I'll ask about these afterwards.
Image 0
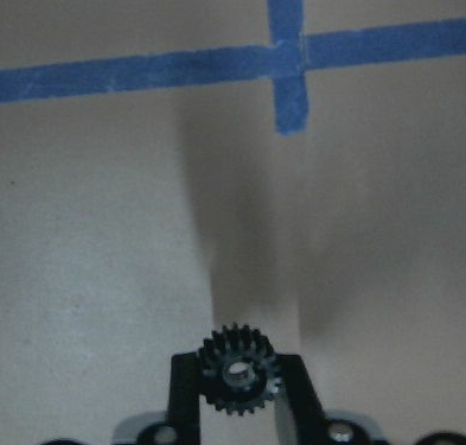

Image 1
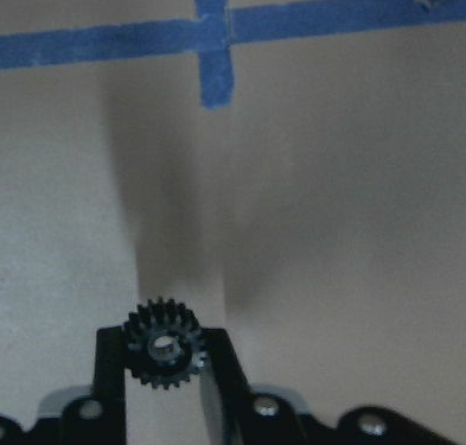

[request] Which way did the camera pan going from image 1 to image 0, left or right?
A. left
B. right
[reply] A. left
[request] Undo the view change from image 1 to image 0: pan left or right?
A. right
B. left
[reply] A. right
